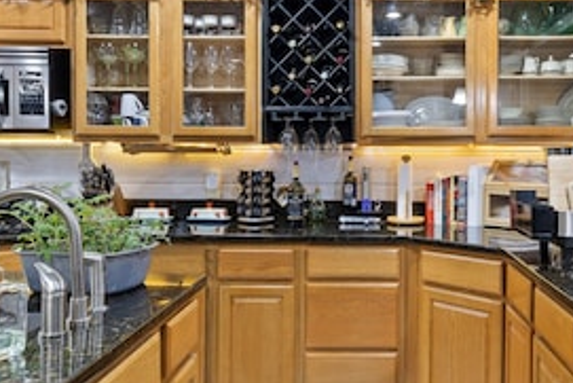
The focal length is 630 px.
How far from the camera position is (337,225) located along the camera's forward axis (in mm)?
3372

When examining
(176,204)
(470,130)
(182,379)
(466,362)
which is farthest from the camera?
(176,204)

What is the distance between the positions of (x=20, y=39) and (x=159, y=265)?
4.72 feet

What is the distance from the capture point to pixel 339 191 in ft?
11.9

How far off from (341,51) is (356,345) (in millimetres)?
1484

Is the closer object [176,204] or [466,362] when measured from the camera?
[466,362]

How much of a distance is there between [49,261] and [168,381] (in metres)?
0.42

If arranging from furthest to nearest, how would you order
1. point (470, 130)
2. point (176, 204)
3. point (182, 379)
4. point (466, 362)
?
point (176, 204) → point (470, 130) → point (466, 362) → point (182, 379)

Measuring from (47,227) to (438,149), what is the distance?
90.7 inches

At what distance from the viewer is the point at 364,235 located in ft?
9.67

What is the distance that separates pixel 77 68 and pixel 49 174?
747mm

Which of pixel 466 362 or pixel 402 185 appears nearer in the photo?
pixel 466 362

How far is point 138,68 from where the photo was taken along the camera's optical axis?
349cm

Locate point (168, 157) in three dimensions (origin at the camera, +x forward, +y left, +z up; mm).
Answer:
(3790, 658, 202)

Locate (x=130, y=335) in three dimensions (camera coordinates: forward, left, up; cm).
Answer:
(137, 31, -29)

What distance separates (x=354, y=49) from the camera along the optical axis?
10.7 ft

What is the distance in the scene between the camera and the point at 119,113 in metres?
3.49

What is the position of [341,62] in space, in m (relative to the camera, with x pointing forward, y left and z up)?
(3.26, -0.30, 0.67)

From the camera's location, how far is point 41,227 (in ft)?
5.37

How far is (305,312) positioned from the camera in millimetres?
3015

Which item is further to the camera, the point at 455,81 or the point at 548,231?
the point at 455,81

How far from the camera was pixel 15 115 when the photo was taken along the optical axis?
3.45 m

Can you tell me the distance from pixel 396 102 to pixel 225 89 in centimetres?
91
